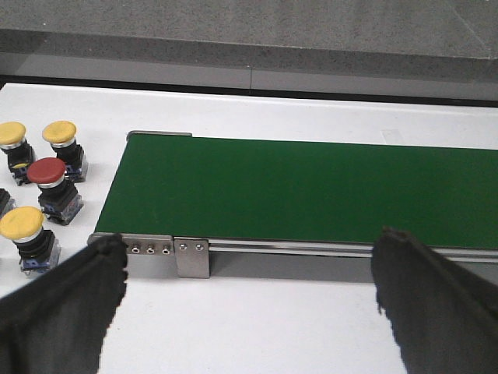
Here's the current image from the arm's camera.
Between the yellow button at pixel (23, 221) and the red button at pixel (47, 171), the distance is 6.7 centimeters.
In reality, the red button at pixel (47, 171) is 3.7 centimeters wide.
